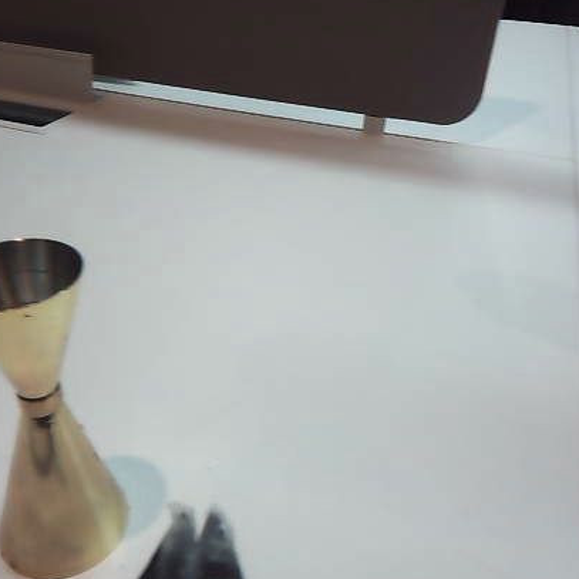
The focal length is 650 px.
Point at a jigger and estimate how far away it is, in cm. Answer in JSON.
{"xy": [12, 289], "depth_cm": 22.2}
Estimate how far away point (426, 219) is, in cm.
51.8
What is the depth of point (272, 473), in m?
0.30
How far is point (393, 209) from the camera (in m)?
0.53
